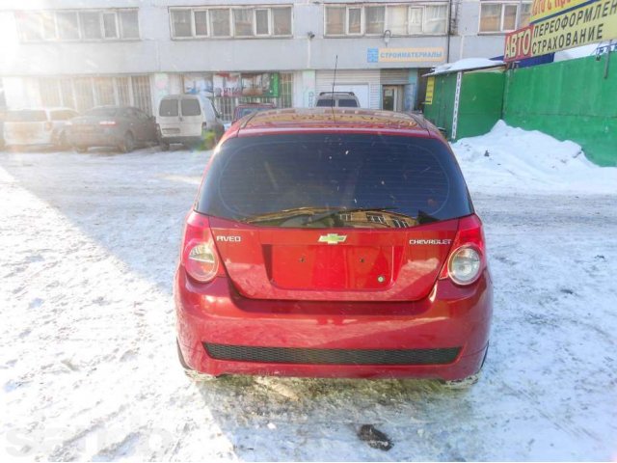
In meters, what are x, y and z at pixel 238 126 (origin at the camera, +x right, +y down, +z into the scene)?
(-0.46, -0.68, 3.11)

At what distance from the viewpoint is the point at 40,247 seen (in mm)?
5727

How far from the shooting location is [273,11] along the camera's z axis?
83.0 feet

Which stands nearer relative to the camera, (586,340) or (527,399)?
(527,399)

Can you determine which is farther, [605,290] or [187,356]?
[605,290]

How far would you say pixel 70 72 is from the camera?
26172 millimetres

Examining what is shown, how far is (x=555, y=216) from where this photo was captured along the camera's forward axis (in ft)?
23.7

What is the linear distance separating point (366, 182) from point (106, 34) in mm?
27933

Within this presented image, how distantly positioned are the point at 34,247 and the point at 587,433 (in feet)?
19.0

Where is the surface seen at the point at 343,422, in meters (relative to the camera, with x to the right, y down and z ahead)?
(0.20, 1.10, 2.76)

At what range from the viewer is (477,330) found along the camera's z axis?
264 cm

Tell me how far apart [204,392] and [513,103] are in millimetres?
14573

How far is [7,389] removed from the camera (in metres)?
2.99

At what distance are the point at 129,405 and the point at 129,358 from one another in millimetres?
558

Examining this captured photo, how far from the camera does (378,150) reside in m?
2.75

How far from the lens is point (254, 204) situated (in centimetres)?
268

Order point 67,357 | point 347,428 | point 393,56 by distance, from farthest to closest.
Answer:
1. point 393,56
2. point 67,357
3. point 347,428

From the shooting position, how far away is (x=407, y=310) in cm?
258

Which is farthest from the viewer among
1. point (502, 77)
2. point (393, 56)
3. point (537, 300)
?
point (393, 56)

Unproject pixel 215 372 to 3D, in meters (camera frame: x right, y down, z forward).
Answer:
(-0.53, 0.81, 2.73)

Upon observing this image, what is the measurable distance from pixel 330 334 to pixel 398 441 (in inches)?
27.6

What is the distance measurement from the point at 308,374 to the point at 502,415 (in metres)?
1.18

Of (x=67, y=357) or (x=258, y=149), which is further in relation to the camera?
(x=67, y=357)
